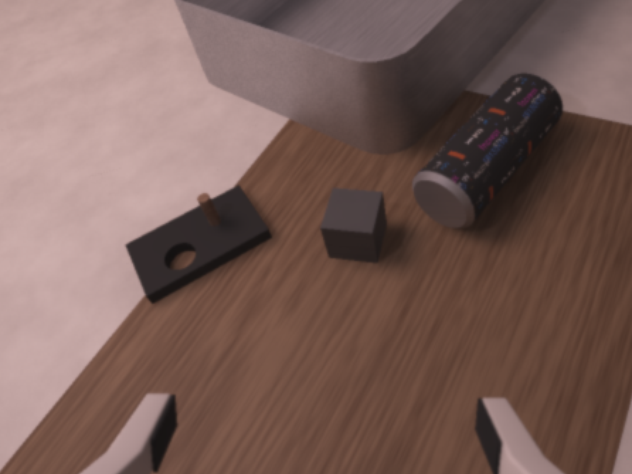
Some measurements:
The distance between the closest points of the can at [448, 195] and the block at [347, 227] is 2.3cm.
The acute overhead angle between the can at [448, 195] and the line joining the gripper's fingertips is 49°.
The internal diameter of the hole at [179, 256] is 2.5cm.
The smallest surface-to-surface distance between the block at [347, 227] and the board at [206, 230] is 5.0cm.
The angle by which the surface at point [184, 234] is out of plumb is 90°.
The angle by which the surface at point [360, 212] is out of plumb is 90°.
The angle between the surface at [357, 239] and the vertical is 1°.
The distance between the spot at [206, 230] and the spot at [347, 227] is 12.4cm.
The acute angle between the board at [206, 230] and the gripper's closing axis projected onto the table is 30°.
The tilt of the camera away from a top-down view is 38°.
